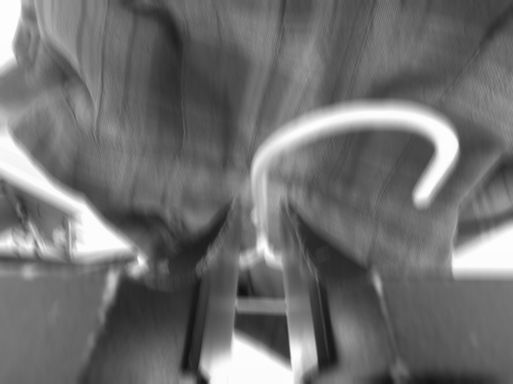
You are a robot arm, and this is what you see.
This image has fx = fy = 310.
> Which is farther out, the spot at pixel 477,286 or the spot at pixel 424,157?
spot at pixel 424,157
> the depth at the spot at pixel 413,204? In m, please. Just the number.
0.143
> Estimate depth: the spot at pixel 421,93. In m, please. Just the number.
0.135
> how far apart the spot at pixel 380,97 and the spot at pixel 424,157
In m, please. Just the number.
0.034
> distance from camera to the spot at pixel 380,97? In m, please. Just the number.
0.144
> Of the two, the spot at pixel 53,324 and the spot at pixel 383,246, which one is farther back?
spot at pixel 383,246
